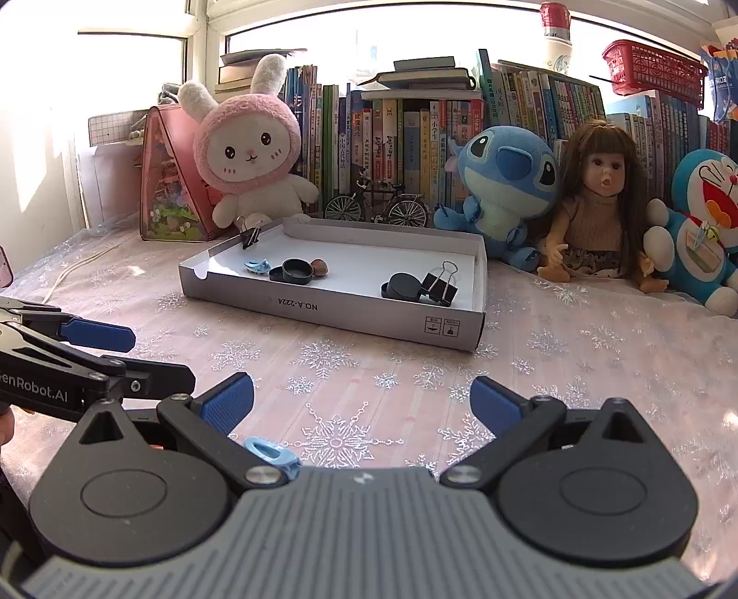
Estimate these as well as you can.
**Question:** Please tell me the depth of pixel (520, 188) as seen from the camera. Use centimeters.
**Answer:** About 39.1 centimetres.

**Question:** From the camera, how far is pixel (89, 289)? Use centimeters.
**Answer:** About 35.3 centimetres.

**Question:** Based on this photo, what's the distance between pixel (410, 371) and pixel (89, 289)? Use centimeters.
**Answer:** About 42.1 centimetres.

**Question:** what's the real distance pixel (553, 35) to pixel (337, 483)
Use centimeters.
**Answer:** About 75.8 centimetres.

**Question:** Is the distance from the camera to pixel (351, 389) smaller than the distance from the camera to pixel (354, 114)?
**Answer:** Yes.

